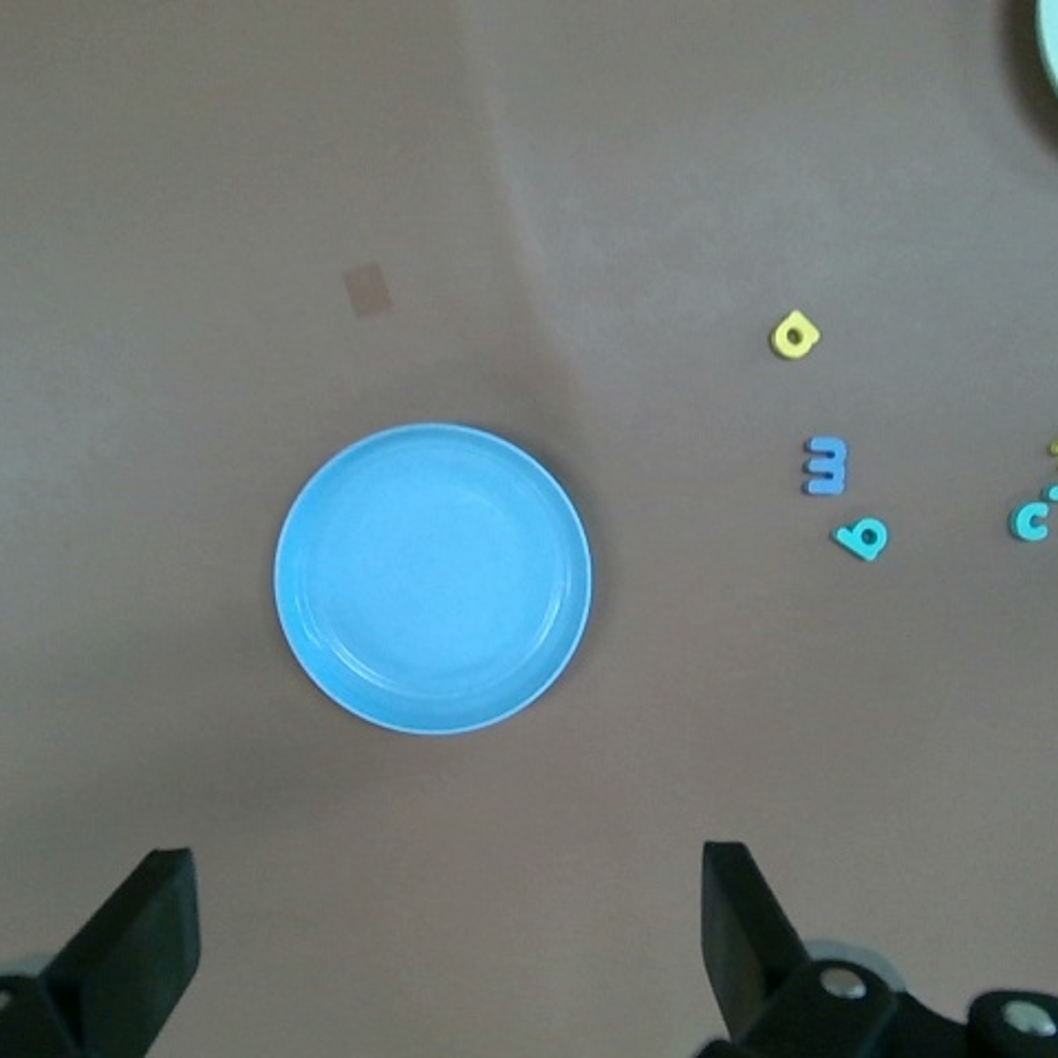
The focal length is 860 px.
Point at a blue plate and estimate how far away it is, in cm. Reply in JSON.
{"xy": [435, 567], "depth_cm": 55.4}
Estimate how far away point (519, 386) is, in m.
0.544
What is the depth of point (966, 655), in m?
0.578
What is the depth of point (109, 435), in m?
0.537
